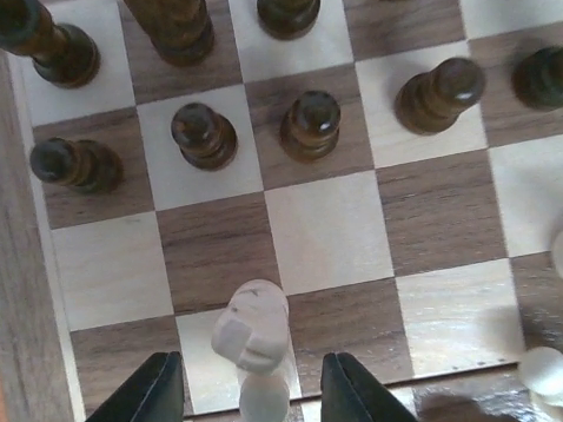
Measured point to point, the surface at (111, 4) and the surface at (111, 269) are 74 millimeters apart.
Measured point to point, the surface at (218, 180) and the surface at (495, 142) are 75 millimeters apart.
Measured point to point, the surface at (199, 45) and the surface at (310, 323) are 79 millimeters apart.
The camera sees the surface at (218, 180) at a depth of 126 millimeters.
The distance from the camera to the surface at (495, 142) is 127 millimeters.
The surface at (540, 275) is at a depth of 127 millimeters.
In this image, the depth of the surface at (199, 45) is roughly 117 millimeters.
